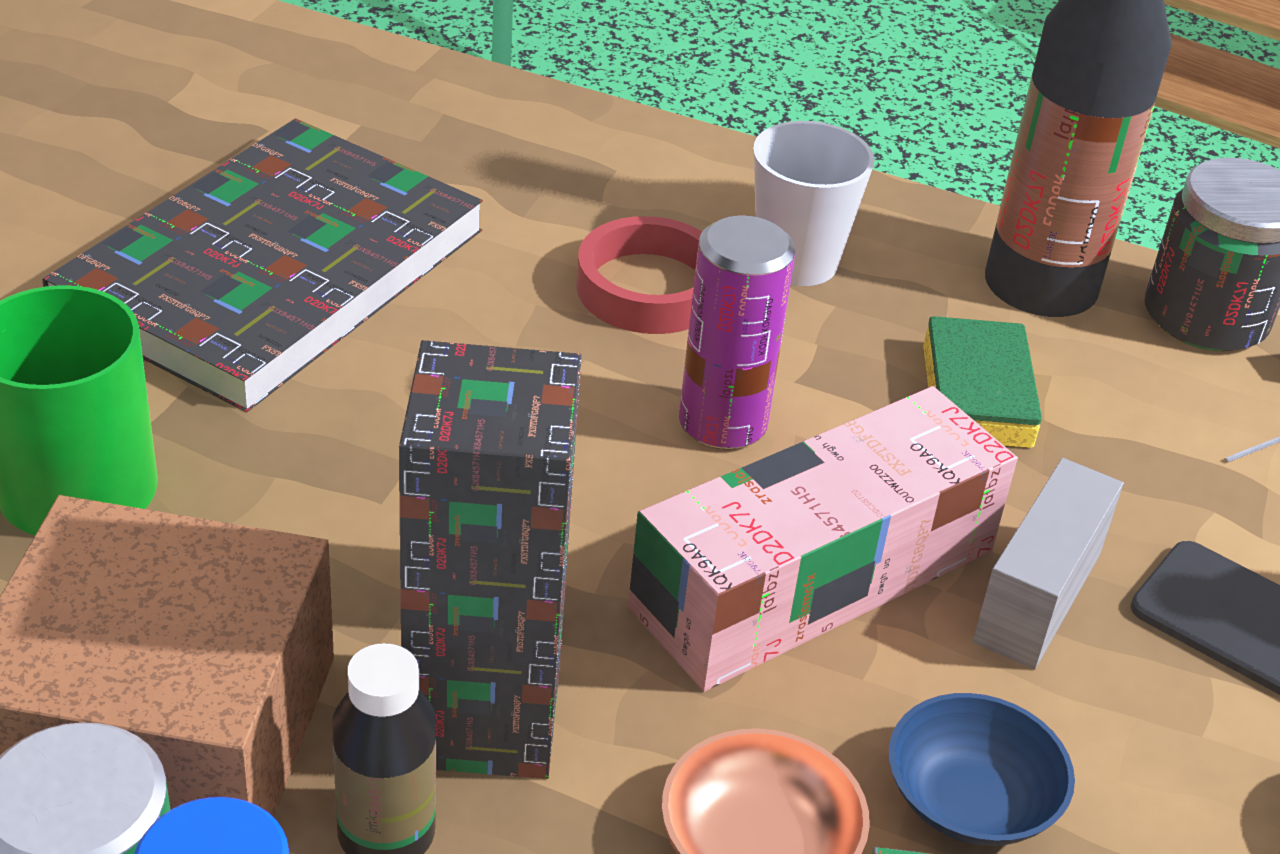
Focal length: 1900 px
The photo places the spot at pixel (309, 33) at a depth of 142.9 centimeters.
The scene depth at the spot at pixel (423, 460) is 78.2 centimeters.
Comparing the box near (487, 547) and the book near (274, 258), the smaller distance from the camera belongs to the box.
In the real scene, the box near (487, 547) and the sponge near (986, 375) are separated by 43.2 centimeters, point to point.
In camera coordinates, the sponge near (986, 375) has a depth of 113.7 centimeters.
